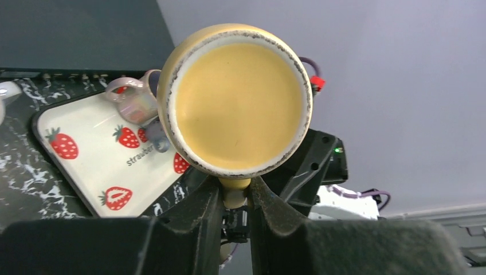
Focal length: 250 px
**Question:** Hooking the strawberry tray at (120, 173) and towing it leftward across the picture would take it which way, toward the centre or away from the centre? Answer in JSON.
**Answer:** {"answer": "away from the centre"}

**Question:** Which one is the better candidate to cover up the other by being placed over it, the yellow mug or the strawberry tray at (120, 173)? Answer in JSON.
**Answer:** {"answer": "the strawberry tray"}

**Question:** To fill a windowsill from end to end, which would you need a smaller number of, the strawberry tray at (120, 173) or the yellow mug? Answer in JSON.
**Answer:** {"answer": "the strawberry tray"}

